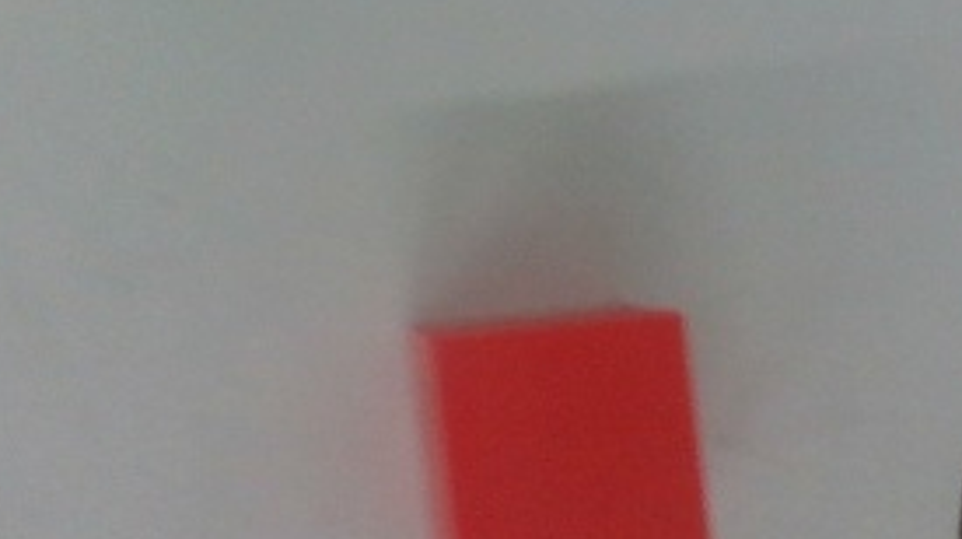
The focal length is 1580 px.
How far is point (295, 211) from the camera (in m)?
0.34
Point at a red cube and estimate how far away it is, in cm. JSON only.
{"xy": [561, 400], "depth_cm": 26.2}
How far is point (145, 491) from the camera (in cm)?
32.7
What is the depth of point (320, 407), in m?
0.33
